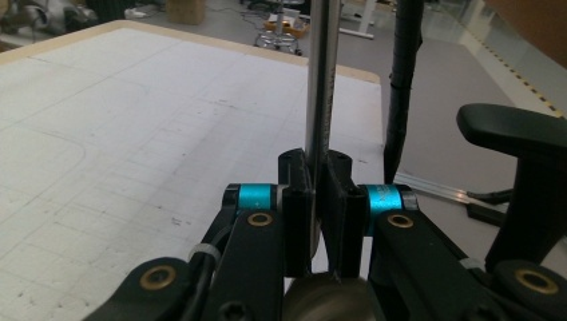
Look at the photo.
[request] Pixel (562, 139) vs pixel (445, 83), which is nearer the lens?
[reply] Pixel (562, 139) is in front.
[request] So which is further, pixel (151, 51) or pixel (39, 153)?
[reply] Pixel (151, 51) is further away.
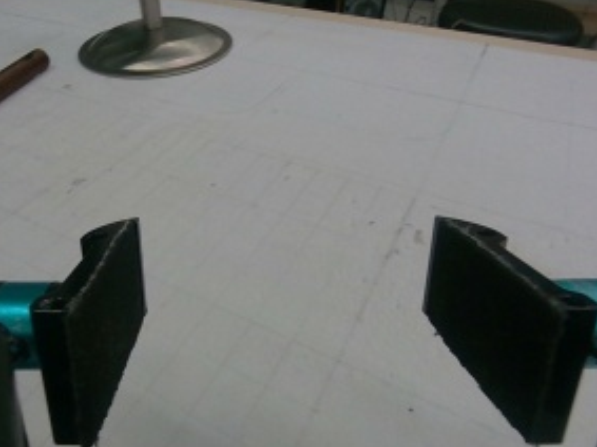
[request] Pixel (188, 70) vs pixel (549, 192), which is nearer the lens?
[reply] Pixel (549, 192) is in front.
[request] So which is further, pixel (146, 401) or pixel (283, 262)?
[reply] Pixel (283, 262) is further away.
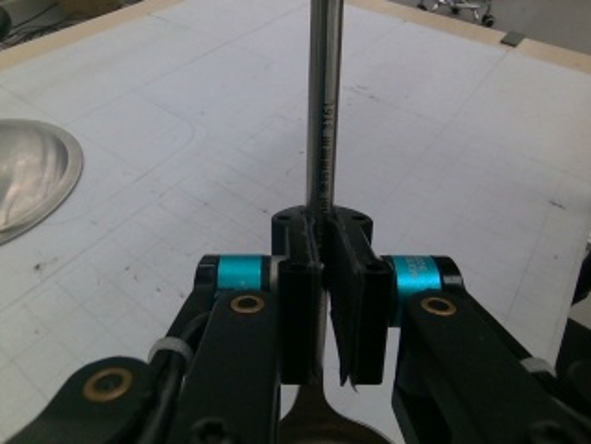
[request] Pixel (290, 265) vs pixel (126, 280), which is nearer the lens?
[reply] Pixel (290, 265) is in front.
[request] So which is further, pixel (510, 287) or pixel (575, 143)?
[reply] Pixel (575, 143) is further away.
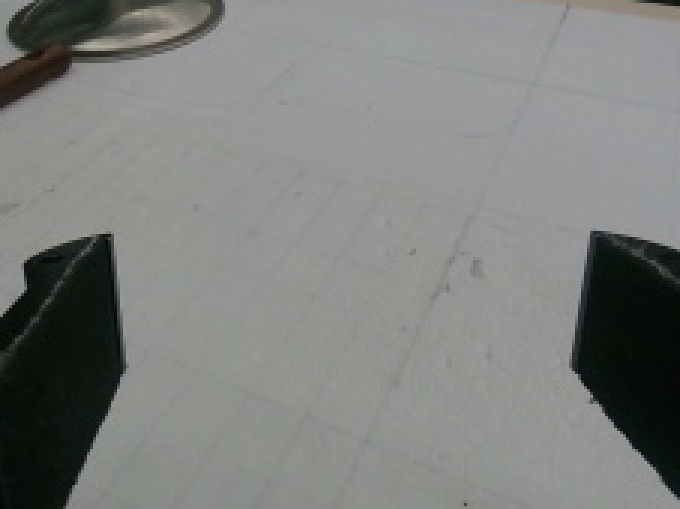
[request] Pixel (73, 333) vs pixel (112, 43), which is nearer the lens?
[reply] Pixel (73, 333) is in front.
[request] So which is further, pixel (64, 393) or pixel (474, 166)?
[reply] Pixel (474, 166) is further away.
